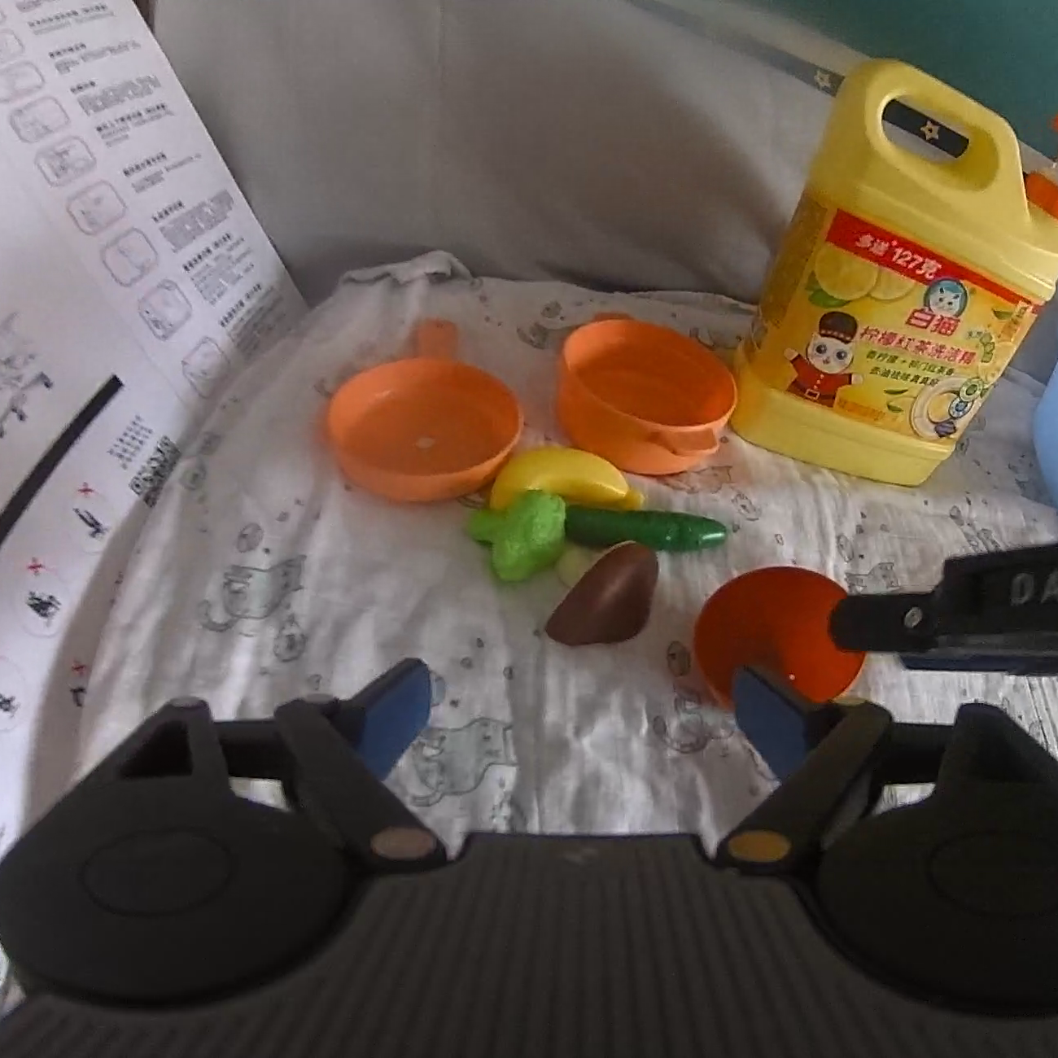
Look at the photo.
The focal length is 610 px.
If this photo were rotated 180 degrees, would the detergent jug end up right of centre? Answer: no
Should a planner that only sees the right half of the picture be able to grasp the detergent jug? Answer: yes
